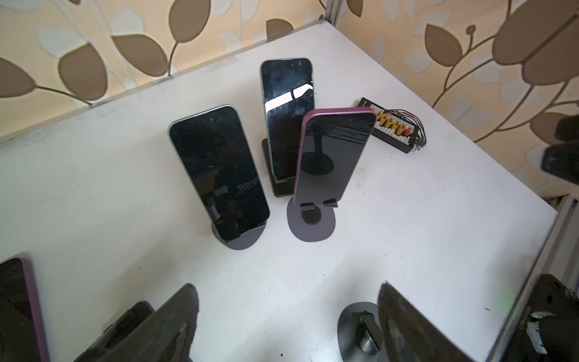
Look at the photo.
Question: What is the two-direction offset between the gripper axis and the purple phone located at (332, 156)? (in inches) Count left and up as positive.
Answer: [-1.9, +0.4]

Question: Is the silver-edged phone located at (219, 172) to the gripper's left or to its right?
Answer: left

